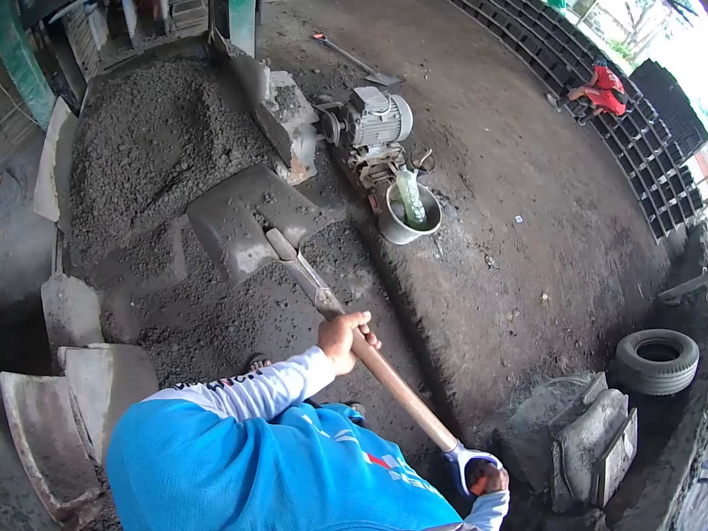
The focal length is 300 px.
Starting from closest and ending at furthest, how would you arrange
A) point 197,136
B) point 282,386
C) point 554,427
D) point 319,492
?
point 319,492, point 282,386, point 197,136, point 554,427

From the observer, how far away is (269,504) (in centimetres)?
12.9

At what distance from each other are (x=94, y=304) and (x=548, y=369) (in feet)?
7.557

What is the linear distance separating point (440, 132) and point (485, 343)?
141.0 centimetres

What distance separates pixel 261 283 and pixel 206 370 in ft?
1.671

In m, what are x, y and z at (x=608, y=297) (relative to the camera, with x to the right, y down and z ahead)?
(1.944, 0.243, 1.602)

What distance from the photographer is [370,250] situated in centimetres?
152.4

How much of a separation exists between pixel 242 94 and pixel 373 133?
2.170 feet

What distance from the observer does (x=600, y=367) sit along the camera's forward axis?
1.332 meters

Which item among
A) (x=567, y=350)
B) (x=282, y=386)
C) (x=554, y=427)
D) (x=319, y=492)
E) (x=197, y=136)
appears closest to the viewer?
(x=319, y=492)

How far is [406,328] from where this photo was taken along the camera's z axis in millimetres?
1388

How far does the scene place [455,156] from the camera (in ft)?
5.778

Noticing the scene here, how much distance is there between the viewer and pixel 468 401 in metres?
1.164

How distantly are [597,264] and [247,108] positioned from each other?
2413 mm

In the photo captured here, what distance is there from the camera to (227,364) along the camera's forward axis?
1219 mm

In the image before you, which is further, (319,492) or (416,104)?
(416,104)

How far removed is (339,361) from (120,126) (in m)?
0.853

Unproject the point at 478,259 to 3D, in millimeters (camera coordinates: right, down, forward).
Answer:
(667, -31, 1485)

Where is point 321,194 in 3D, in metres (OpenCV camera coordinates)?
(-0.166, -0.361, 1.468)

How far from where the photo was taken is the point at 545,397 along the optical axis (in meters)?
1.136

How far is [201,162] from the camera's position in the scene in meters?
0.595

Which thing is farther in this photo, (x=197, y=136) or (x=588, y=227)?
(x=588, y=227)

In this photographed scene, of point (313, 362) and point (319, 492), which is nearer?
point (319, 492)
